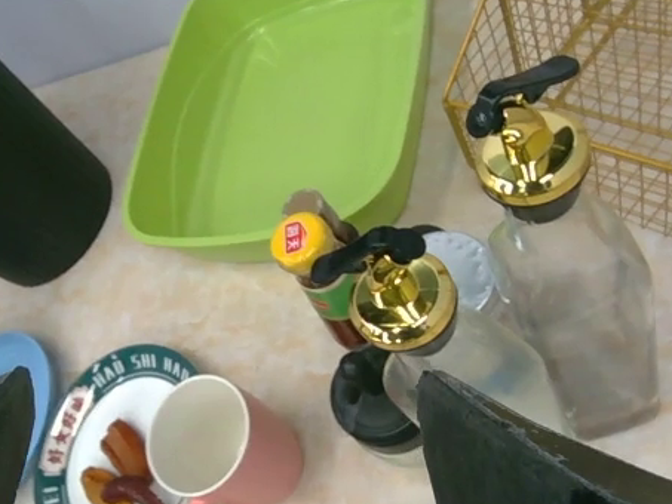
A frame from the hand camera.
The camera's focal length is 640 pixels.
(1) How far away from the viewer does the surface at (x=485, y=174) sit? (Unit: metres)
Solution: Approximately 0.224 metres.
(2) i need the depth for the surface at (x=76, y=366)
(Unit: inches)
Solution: 24.7 inches.
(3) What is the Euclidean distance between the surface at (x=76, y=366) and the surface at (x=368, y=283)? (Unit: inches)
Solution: roughly 20.3 inches
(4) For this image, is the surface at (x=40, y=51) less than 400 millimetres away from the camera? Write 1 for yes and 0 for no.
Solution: 0
